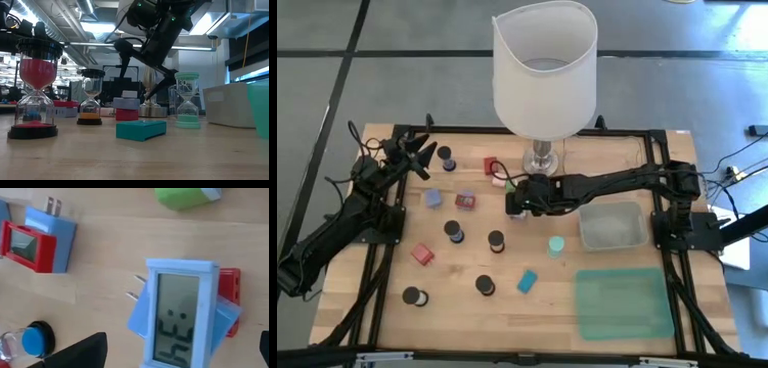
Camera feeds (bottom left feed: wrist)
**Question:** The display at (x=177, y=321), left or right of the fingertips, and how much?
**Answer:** 0.5 centimeters left.

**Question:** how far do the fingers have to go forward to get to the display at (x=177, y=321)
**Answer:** ~0.7 centimeters.

